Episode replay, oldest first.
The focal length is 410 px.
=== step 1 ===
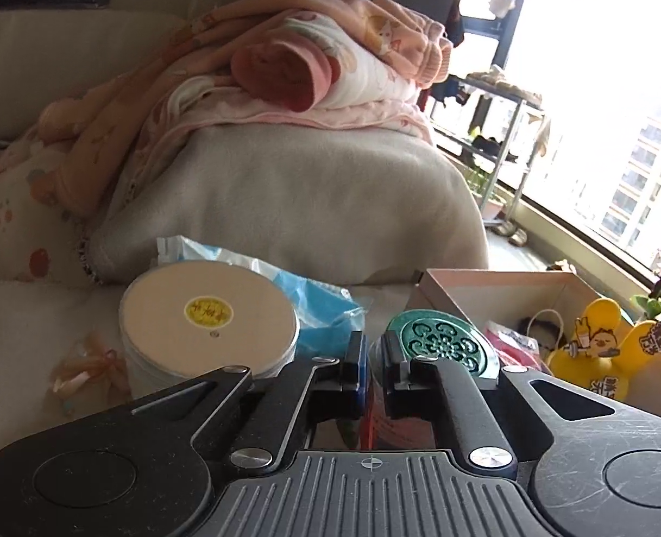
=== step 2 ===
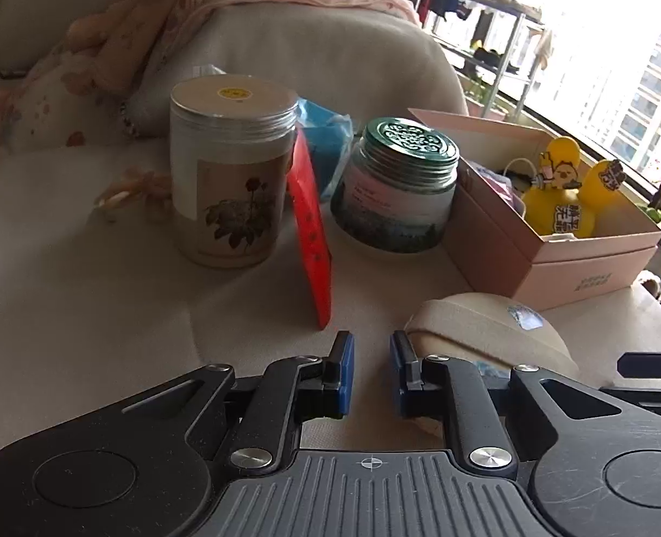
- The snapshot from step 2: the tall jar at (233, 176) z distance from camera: 0.205 m
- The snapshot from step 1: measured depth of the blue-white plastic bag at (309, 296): 0.227 m
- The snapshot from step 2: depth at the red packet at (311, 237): 0.193 m
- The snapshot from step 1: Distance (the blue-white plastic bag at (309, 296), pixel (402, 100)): 0.254 m
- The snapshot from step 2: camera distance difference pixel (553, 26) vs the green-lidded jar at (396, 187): 1.477 m
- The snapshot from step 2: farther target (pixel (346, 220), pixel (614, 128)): pixel (614, 128)
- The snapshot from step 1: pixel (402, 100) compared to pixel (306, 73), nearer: pixel (306, 73)
